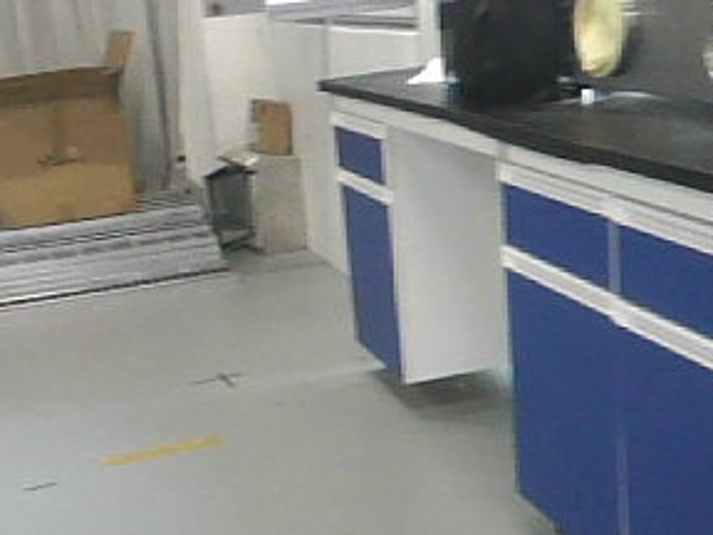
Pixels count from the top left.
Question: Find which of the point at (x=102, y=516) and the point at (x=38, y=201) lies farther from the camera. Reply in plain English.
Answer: the point at (x=38, y=201)

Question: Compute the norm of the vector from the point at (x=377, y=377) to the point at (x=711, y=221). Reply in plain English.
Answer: Roughly 5.7 feet.

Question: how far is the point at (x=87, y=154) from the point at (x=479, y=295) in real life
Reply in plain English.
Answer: About 6.8 feet.

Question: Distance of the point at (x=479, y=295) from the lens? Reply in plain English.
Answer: It's about 9.3 feet away.

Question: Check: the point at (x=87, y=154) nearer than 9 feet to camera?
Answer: No.

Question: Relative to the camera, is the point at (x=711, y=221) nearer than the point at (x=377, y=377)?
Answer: Yes.

